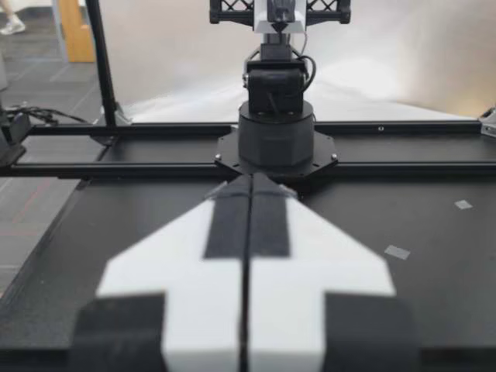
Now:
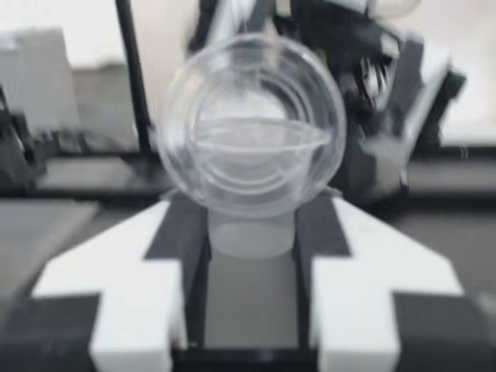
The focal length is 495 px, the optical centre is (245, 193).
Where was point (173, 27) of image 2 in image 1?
[133, 15]
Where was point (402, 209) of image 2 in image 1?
[332, 180]
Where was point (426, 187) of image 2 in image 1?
[350, 161]
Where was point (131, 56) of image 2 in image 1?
[98, 44]
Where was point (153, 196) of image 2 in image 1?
[129, 172]
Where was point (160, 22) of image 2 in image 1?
[120, 11]
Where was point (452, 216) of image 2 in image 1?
[370, 185]
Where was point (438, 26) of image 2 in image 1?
[361, 20]
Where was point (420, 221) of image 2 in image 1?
[346, 189]
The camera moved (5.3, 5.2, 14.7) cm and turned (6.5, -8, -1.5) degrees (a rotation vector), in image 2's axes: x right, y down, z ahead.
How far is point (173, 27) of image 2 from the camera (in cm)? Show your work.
Match in image 1: (133, 15)
Lens distortion: small
Corrected for the turn = (133, 15) rotated by (-6.5, 8, 1.5) degrees = (210, 77)
Disparity in y = 77 − 27 = 50 px
Pixels from centre = 77 − 193 = -116 px
Depth = (focal length × move down − pixels from centre × move ahead) ÷ disparity = (495 × 5.2 − (-116) × 14.7) ÷ 50 = (2574 − (-1705.2)) ÷ 50 = 4279.2 ÷ 50 = 85.6 cm
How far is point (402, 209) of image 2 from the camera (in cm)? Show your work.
Match in image 1: (332, 180)
Lens distortion: small
Corrected for the turn = (332, 180) rotated by (-6.5, 8, 1.5) degrees = (406, 240)
Disparity in y = 240 − 209 = 31 px
Pixels from centre = 240 − 193 = 47 px
Depth = (focal length × move down − pixels from centre × move ahead) ÷ disparity = (495 × 5.2 − 47 × 14.7) ÷ 31 = (2574 − 690.9) ÷ 31 = 1883.1 ÷ 31 = 60.7 cm
